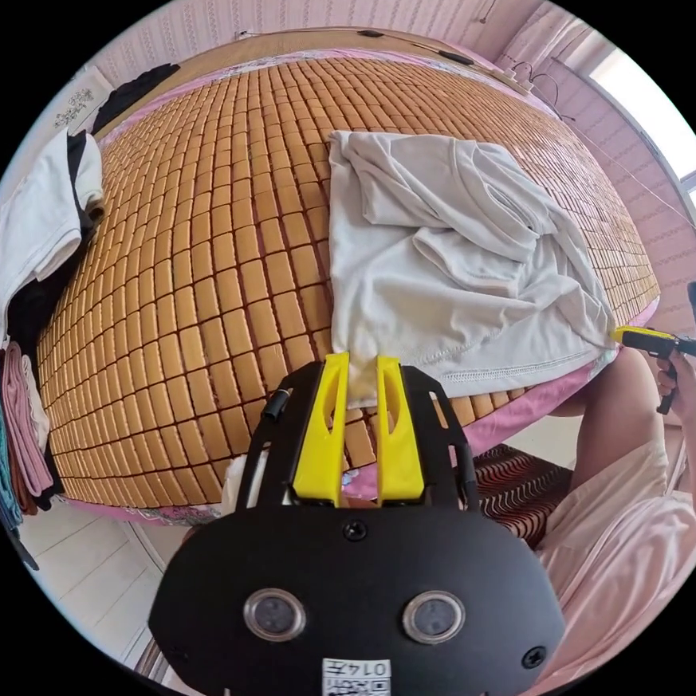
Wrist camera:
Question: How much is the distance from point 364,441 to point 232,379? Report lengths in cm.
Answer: It comes to 12.0 cm.

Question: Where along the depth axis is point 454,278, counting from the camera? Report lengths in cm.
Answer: About 19.2 cm.

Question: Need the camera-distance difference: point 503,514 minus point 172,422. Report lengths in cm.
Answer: Around 6.1 cm deeper.

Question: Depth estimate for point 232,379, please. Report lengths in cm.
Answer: Around 17.1 cm.

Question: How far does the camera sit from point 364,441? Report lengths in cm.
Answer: Point 364,441 sits about 17.2 cm away.

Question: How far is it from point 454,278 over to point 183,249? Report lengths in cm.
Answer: Just about 26.6 cm.

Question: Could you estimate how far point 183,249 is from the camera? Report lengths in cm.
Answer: Maybe 17.8 cm.

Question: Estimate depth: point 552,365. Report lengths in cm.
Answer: Roughly 19.4 cm.

